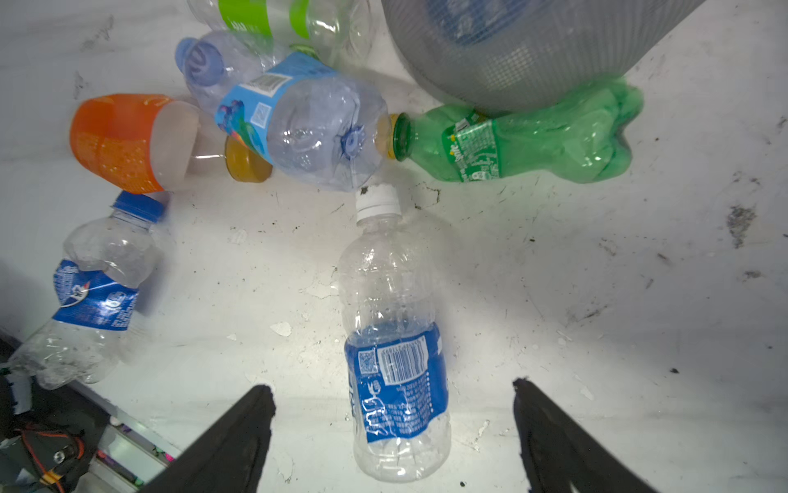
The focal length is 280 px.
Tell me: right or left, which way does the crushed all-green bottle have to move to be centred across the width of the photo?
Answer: left
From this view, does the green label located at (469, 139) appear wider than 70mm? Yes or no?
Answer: no
